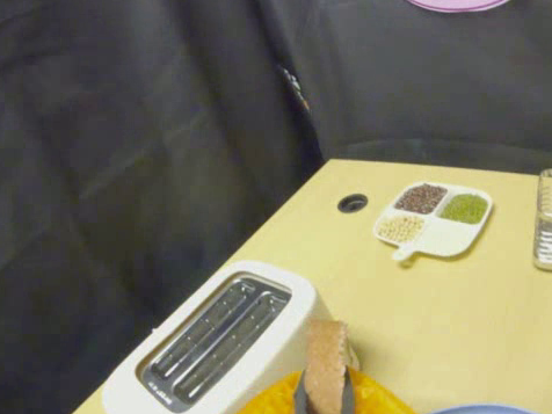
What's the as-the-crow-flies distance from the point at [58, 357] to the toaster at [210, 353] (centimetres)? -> 49.3 cm
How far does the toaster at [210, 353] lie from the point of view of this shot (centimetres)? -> 27.4 cm
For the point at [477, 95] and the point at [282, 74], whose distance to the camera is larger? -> the point at [282, 74]
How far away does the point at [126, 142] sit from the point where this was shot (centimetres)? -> 64.1 cm
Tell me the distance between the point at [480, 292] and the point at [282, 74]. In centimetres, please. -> 68.9 cm
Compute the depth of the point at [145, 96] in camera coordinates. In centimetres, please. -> 65.1 cm
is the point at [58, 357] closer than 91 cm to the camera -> yep
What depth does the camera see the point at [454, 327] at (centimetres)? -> 36.9 cm
